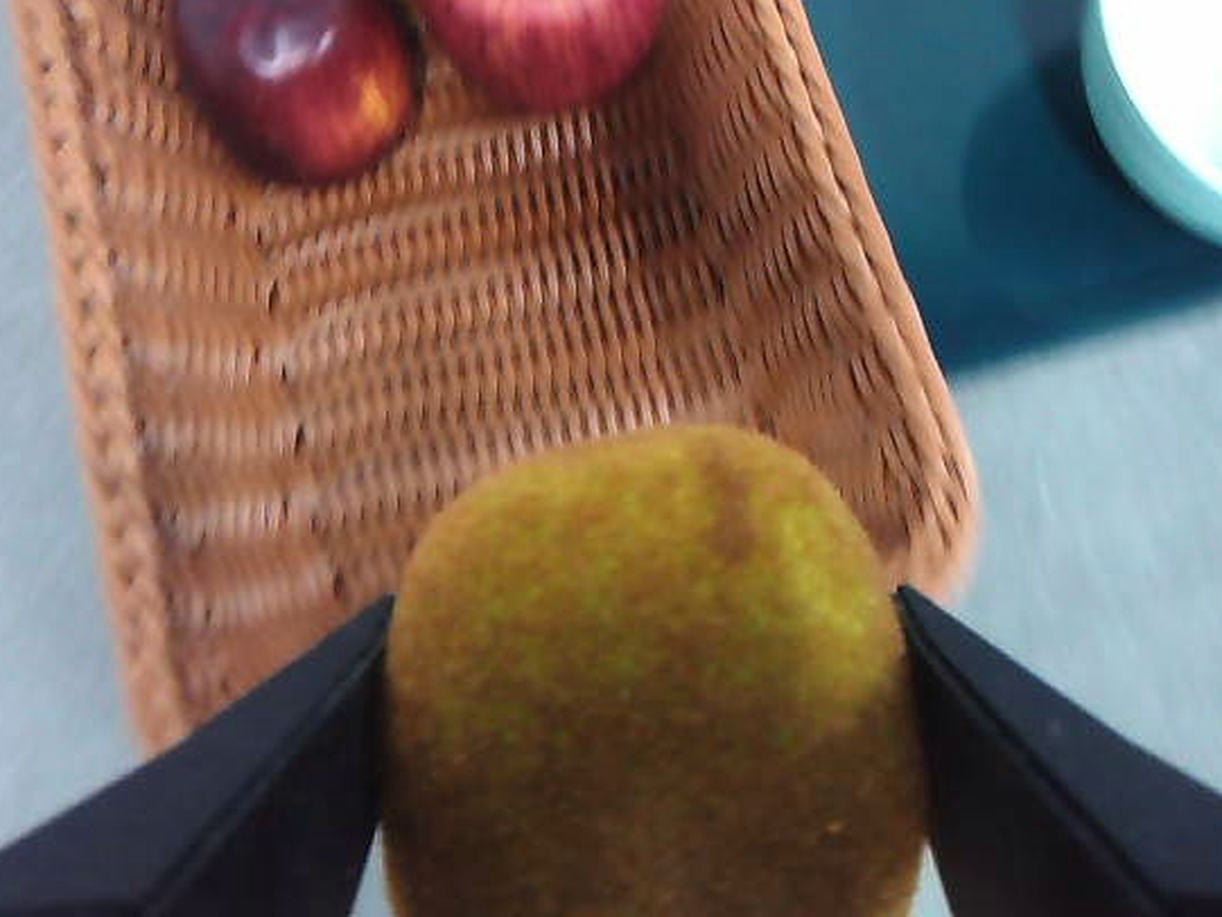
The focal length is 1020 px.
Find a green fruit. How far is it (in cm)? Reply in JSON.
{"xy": [651, 714], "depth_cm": 9.2}
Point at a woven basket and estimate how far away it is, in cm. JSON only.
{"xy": [301, 362], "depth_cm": 29.7}
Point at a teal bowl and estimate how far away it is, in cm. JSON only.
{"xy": [1218, 35], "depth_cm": 32.0}
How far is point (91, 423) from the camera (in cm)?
24.2
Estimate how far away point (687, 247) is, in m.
0.306
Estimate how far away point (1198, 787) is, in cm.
8.0
